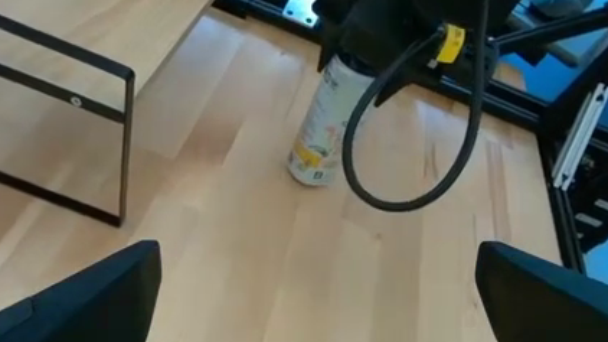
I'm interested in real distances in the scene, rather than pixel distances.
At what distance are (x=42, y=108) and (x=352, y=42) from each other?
33.6 cm

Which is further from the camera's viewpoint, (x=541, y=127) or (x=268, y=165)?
(x=541, y=127)

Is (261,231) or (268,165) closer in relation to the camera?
(261,231)

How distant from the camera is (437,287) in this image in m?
0.492

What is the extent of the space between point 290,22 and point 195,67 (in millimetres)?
182

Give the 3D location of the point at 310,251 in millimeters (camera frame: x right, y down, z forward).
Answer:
(6, 81, 468)

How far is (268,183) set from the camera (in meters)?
0.505

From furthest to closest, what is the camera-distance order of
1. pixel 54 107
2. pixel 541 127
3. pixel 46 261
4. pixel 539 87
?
pixel 539 87, pixel 541 127, pixel 54 107, pixel 46 261

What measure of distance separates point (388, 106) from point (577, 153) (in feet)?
0.910

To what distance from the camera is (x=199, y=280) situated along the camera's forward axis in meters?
0.407

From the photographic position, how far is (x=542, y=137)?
2.433ft

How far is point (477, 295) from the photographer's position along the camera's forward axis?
0.503 metres

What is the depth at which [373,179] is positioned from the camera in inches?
22.16

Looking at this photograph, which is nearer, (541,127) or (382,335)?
(382,335)

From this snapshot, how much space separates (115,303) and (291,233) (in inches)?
15.58

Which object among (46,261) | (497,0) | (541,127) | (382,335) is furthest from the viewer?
(541,127)

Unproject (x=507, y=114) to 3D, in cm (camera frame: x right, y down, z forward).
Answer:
(31.2, -8.6, 73.7)

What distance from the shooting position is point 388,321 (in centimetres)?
44.6

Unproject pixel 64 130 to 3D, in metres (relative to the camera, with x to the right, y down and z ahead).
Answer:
(-0.245, -0.041, 0.460)

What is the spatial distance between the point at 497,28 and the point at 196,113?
35.4 cm

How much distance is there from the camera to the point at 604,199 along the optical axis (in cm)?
79.3

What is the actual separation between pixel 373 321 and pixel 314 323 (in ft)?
0.198

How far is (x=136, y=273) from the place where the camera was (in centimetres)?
8.8
